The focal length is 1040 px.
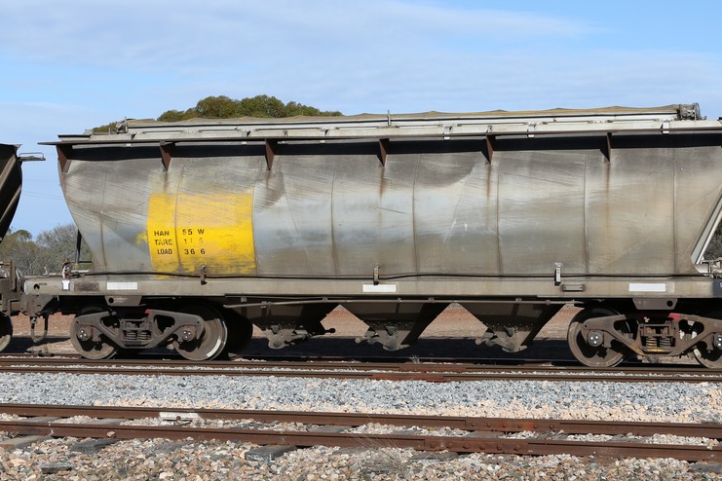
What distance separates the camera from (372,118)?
16163 millimetres

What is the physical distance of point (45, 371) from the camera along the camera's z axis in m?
15.6

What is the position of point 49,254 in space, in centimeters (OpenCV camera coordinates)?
(-1104, 50, 3739)

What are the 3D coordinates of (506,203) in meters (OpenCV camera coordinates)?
(2.12, -0.53, 15.20)

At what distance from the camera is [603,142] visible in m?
14.9

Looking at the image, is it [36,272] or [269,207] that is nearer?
[269,207]

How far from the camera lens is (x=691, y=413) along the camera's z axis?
11.7 metres

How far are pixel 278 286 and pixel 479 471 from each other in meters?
7.72

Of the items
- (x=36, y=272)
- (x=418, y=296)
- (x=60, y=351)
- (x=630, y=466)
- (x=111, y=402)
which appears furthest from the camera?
(x=36, y=272)

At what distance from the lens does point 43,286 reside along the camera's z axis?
1727cm

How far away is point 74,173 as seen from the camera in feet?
56.5

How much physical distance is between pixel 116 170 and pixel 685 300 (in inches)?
359

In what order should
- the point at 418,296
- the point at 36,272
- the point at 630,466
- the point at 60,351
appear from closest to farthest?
1. the point at 630,466
2. the point at 418,296
3. the point at 60,351
4. the point at 36,272

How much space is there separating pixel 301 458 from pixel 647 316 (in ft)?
24.0

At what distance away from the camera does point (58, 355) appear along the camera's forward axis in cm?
1862

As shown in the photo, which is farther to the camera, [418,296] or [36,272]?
[36,272]

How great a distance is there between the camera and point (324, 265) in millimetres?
16016

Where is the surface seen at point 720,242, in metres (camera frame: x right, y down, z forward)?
(10.13, 0.07, 29.09)

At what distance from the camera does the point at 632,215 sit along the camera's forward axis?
14789mm

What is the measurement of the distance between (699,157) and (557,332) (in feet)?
29.2

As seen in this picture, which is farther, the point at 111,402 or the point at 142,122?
the point at 142,122

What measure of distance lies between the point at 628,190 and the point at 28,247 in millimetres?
30818

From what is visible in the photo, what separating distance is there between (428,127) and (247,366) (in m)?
4.44
